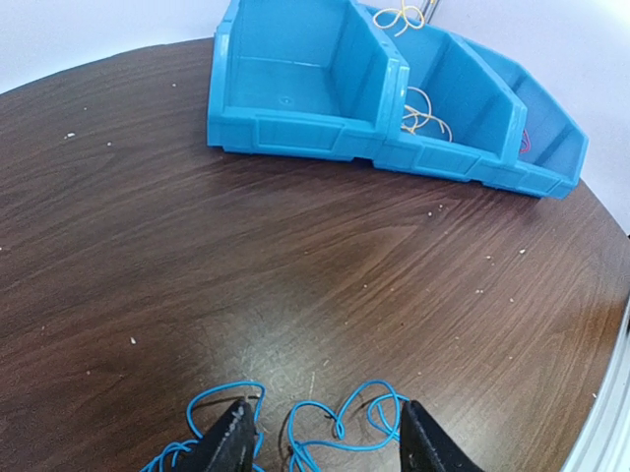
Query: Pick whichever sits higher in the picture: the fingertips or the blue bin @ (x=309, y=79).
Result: the blue bin @ (x=309, y=79)
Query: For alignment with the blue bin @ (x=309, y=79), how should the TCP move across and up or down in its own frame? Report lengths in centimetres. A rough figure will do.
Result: 2 centimetres left, then 12 centimetres up
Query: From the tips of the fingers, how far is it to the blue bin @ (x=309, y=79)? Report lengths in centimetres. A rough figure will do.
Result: 41 centimetres
